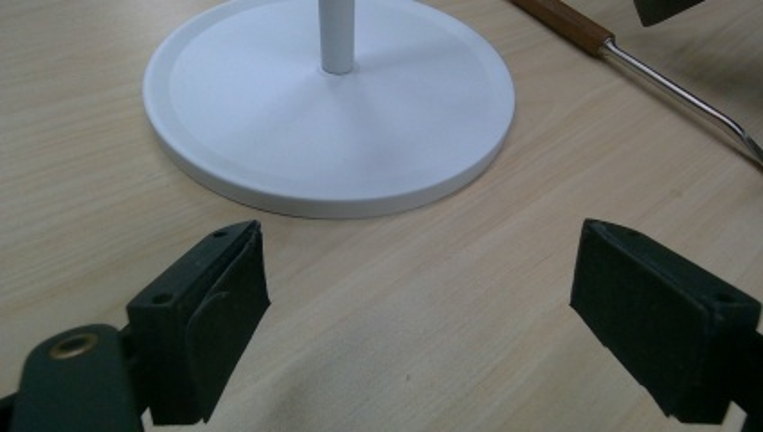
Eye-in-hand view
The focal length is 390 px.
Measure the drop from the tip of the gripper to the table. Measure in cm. 4.9 cm
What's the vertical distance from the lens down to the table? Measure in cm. 14.3 cm
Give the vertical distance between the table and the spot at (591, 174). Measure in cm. 0.0 cm
